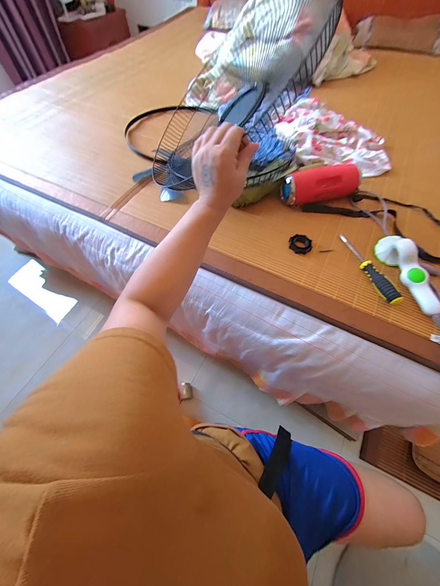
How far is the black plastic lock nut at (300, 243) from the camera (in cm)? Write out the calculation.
Opposite edges: (288, 244), (312, 244)
Real span parallel to the image plane ≈ 5.7 cm
Span in pixels = 312 - 288 = 24 px
Focal length ≈ 230 px
Distance from the camera = focal length × real span / span in pixels = 230 × 5.7 / 24 = 54.6 cm
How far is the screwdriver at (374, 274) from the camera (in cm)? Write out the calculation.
Opposite edges: (340, 235), (398, 304)
Real span parallel to the image plane ≈ 19.8 cm
Span in pixels = √((398 - 340)² + (304 - 235)²) = 90 px
Distance from the camera = focal length × real span / span in pixels = 230 × 19.8 / 90 = 50.6 cm
